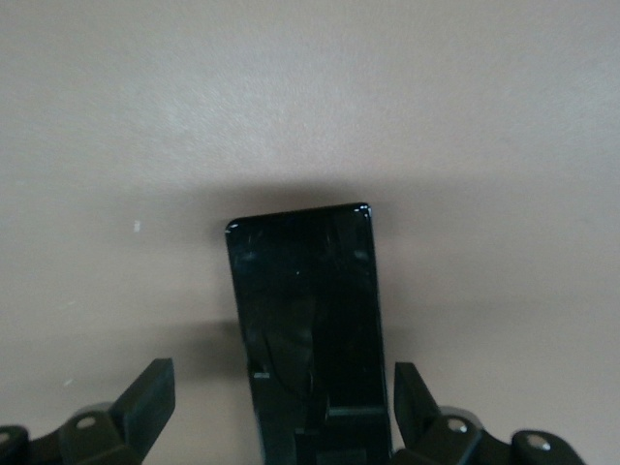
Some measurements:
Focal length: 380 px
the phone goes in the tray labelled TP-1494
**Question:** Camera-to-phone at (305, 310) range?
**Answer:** around 0.183 m

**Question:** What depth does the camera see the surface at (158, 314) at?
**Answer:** around 0.193 m

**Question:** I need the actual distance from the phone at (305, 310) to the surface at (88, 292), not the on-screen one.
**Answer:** around 0.111 m

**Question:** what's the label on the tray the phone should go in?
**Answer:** TP-1494

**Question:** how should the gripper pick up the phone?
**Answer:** gently, by its sides

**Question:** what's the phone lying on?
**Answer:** a plain beige surface

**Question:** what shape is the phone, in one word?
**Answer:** rectangular

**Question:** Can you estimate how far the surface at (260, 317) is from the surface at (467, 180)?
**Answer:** around 0.125 m

